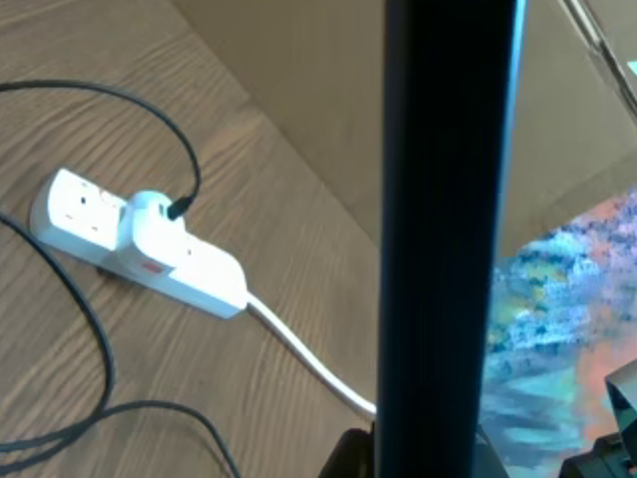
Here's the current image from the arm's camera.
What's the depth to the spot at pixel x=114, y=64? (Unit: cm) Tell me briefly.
The spot at pixel x=114, y=64 sits about 70.7 centimetres away.
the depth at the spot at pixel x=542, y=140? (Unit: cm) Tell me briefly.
The spot at pixel x=542, y=140 sits about 91.8 centimetres away.
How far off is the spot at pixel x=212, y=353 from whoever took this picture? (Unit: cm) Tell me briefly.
Approximately 59.2 centimetres.
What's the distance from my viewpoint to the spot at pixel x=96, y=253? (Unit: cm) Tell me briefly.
About 52.5 centimetres.
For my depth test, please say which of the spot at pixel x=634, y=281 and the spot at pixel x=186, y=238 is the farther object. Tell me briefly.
Farther: the spot at pixel x=634, y=281
